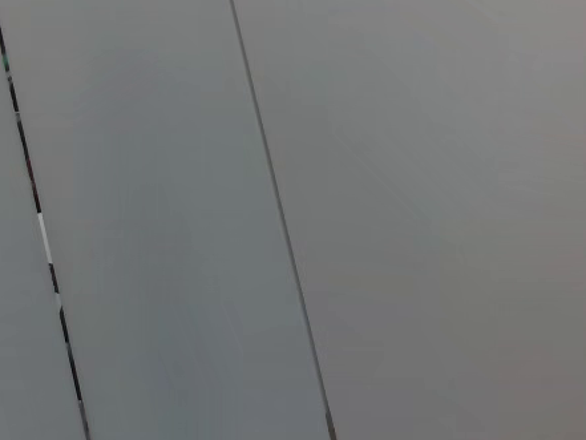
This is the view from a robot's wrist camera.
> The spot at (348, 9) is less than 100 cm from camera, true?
Yep.
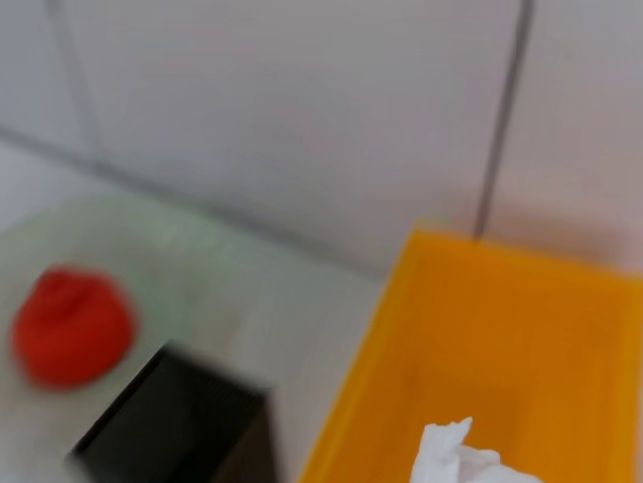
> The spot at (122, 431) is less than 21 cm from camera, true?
Nope.
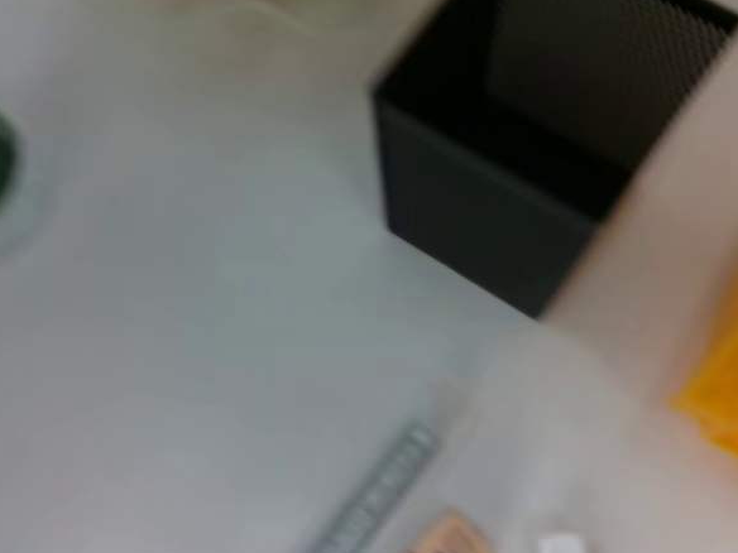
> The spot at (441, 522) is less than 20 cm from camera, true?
Nope.
